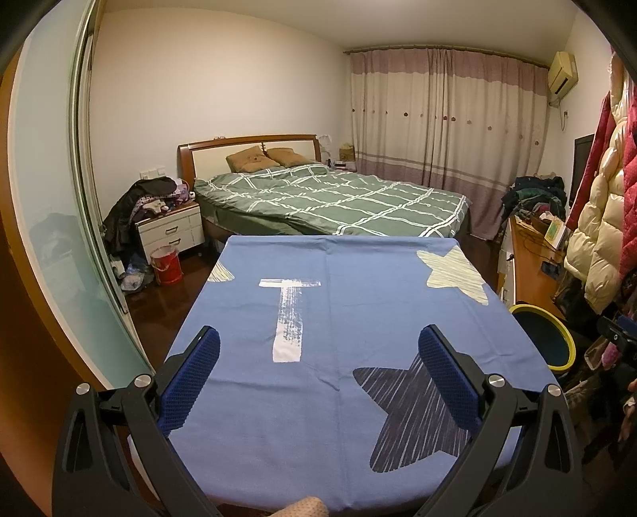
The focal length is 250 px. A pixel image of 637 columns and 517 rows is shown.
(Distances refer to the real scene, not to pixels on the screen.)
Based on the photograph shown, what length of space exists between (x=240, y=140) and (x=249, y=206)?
1250mm

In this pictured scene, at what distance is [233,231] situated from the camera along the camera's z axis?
167.0 cm

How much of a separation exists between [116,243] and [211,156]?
1238 millimetres

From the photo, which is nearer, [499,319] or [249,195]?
[499,319]

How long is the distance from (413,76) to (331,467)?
3.711m

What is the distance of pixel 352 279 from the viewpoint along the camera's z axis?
48.9cm

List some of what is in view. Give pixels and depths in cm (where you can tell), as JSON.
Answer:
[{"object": "red bucket", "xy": [166, 264], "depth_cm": 162.0}, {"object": "green checked bed", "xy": [334, 198], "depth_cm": 170.3}, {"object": "bin", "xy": [546, 338]}, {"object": "sliding glass door", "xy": [47, 238]}, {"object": "white nightstand", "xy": [171, 230], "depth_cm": 174.6}]

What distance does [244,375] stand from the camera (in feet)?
0.933

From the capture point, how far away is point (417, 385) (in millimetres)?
268

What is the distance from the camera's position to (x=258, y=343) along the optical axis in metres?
0.337

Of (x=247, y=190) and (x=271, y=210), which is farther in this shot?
(x=247, y=190)

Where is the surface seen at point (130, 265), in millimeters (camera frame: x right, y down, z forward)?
(-1507, 30, 1577)

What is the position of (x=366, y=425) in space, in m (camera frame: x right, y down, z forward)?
(0.057, 0.183, 0.226)

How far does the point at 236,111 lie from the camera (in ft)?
7.123

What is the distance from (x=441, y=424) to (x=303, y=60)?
3.640m

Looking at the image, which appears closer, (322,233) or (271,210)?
(322,233)

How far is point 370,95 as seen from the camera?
2.904 m

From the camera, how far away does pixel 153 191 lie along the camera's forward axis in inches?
62.46
